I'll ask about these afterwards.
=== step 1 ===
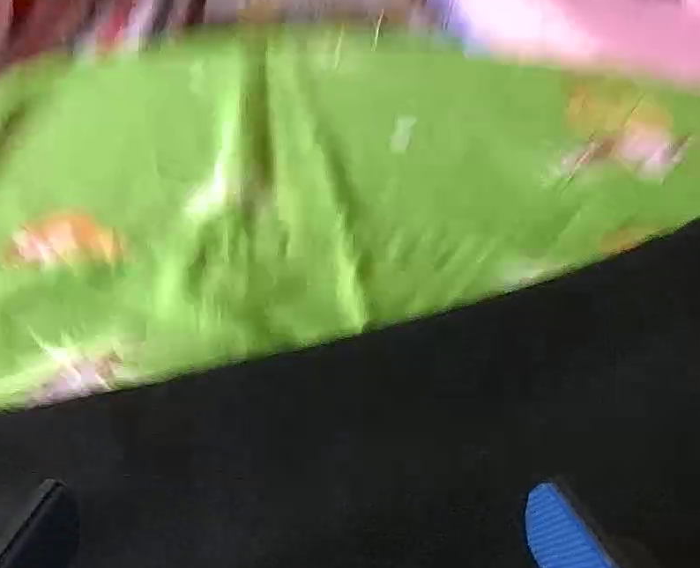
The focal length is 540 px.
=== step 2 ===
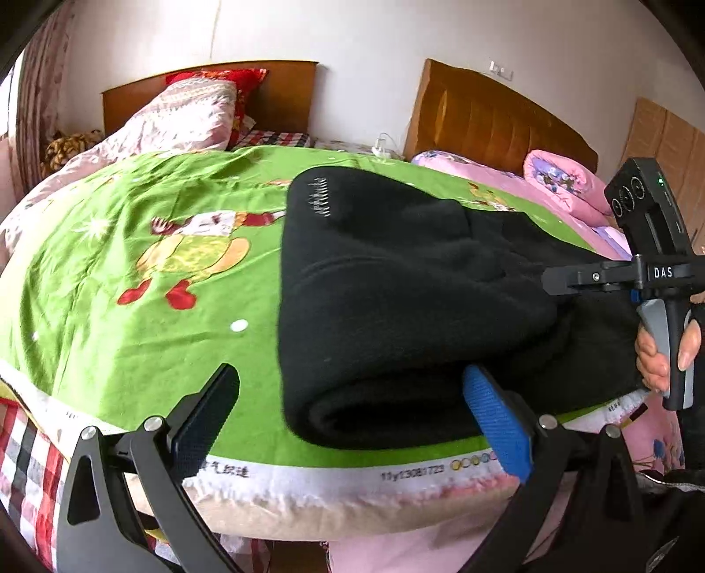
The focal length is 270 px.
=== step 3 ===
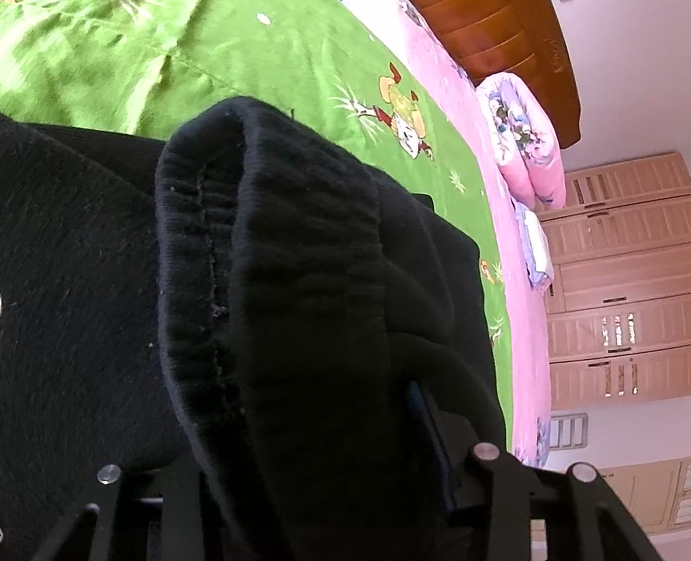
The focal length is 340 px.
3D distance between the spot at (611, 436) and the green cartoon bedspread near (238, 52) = 358.0 centimeters
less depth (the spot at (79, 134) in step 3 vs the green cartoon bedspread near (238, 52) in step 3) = The spot at (79, 134) in step 3
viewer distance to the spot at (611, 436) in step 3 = 218.6 centimeters
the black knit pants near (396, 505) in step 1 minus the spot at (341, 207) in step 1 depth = -10.4 centimeters
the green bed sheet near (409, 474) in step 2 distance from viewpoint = 10.6 centimeters
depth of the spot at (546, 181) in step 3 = 136.7 centimeters
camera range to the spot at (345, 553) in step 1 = 15.0 centimeters
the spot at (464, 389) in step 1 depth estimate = 18.6 centimeters
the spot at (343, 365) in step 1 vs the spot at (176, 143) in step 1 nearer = The spot at (343, 365) in step 1
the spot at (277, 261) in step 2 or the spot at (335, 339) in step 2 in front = The spot at (335, 339) in step 2
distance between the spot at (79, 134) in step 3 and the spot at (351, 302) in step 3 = 10.2 centimeters
